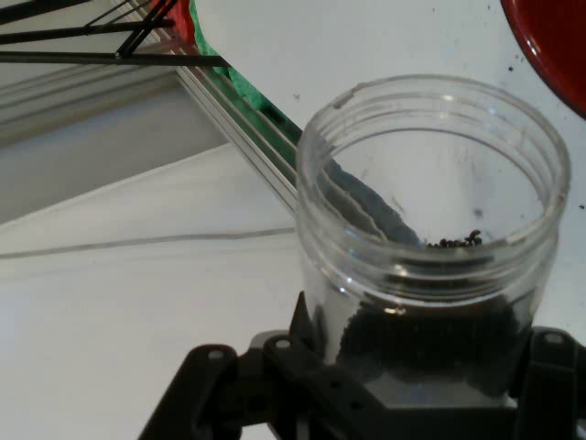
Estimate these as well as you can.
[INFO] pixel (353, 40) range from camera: 46 cm
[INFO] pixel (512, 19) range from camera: 24 cm
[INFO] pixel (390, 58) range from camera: 43 cm
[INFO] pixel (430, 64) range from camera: 39 cm
